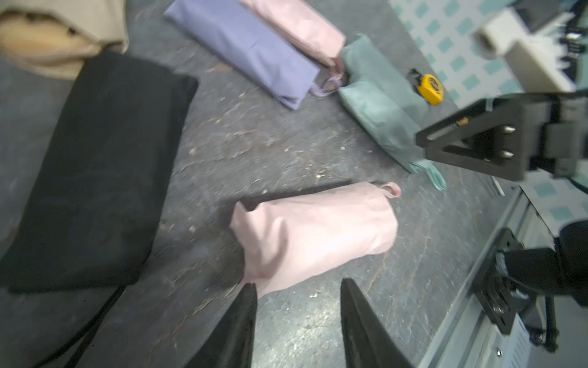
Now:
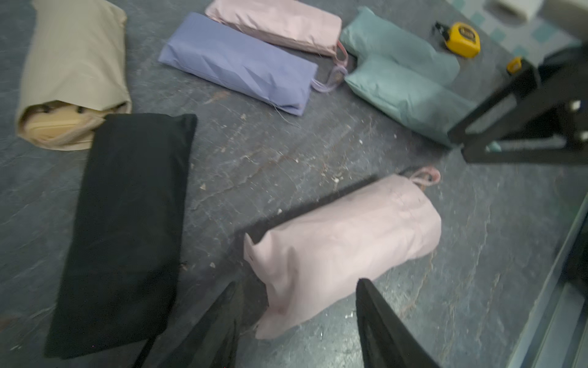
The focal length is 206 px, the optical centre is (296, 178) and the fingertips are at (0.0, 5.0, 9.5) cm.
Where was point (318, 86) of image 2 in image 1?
[316, 88]
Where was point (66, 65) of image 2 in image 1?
out of view
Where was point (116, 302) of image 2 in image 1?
[93, 241]
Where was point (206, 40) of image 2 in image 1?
[220, 11]
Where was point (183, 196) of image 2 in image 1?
[174, 154]
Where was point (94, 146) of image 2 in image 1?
[81, 75]
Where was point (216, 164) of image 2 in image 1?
[209, 133]
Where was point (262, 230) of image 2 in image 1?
[251, 203]
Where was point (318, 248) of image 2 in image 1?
[305, 225]
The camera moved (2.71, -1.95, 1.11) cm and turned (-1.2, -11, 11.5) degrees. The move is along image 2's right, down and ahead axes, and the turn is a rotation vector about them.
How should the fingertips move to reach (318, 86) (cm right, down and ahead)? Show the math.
Same point in image 1: (316, 88)
Lens distortion: small
Corrected for the turn = (316, 88) rotated by (1.2, 11, -11.5) degrees = (337, 74)
Parallax in x = 337 - 318 = 19 px
Pixels from centre = 337 - 296 = 41 px
Depth = (focal length * move right - pixels from centre * move ahead) / parallax = (206 * 2.71 - 41 * 1.11) / 19 = (558.26 - 45.51) / 19 = 512.75 / 19 = 27.0 cm
Right of the camera: about 2.9 cm
Down from the camera: about -11.4 cm
Offset = (right, down, depth) - fingertips = (2.9, -11.4, 27.0) - (0.0, 5.0, 9.5) = (2.9, -16.4, 17.5) cm
Is that point where the fingertips would close? no
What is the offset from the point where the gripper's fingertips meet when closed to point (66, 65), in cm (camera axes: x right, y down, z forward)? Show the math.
Same point in image 1: out of view, so can't triangulate
Depth by eye: about 16.8 cm
Right of the camera: about -18.9 cm
Down from the camera: about -8.7 cm
Offset = (right, down, depth) - fingertips = (-18.9, -8.7, 16.8) - (0.0, 5.0, 9.5) = (-18.9, -13.7, 7.3) cm
Is that point where the fingertips would close? no
